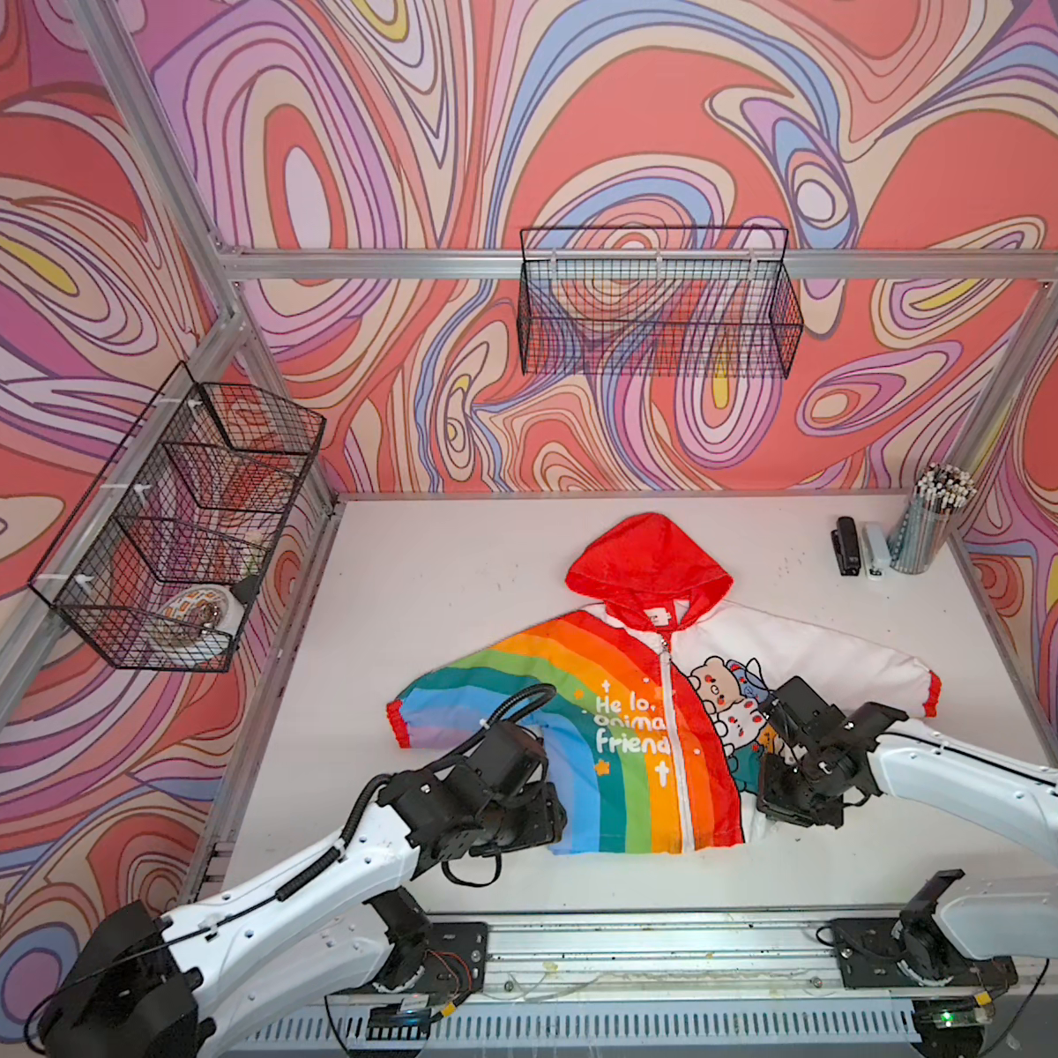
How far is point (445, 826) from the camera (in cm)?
56.9
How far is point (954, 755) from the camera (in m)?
0.555
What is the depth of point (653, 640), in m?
1.007
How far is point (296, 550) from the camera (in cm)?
117.2
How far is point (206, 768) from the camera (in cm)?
90.2
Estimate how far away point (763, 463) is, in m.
1.212
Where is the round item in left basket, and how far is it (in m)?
(202, 617), 0.720 m
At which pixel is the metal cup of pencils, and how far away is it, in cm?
(916, 532), 104.7 cm
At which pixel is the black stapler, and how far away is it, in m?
(845, 538), 1.114 m
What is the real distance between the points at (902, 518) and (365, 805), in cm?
90.8
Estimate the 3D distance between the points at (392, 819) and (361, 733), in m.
0.391
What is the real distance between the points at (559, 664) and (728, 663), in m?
0.257
